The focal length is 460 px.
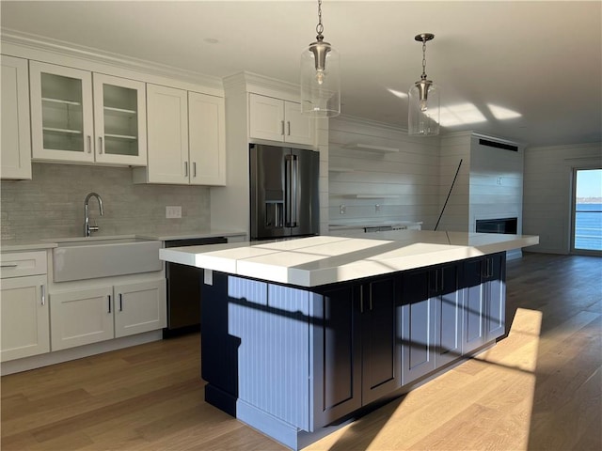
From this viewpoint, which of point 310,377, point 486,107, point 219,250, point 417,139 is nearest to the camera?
point 310,377

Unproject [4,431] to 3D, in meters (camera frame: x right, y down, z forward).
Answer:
(-1.51, 1.05, 2.33)

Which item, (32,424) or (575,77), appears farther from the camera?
(575,77)

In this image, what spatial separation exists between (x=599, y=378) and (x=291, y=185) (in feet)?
9.71

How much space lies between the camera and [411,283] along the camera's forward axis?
264cm

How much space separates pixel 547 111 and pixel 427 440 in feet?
17.3

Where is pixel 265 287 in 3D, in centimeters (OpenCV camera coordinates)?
(-17, 30, 223)

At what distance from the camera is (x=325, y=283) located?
6.12 feet

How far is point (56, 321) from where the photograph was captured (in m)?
3.27

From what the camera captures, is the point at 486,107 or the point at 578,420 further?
the point at 486,107

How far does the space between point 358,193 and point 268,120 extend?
102 inches

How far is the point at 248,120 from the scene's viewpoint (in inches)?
169

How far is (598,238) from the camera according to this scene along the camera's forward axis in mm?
9180

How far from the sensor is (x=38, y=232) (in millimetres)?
3682

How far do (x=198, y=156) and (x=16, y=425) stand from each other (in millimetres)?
2647

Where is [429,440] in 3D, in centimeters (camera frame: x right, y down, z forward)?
(62, 104, 221)

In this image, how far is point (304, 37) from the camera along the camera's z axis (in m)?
3.33

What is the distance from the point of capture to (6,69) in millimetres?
3217

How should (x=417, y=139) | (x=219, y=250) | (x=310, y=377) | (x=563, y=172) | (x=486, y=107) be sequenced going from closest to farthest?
1. (x=310, y=377)
2. (x=219, y=250)
3. (x=486, y=107)
4. (x=417, y=139)
5. (x=563, y=172)

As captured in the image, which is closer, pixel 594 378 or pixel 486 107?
pixel 594 378

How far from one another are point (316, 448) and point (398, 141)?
234 inches

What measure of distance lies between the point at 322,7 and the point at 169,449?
260cm

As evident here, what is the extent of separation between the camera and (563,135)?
811cm
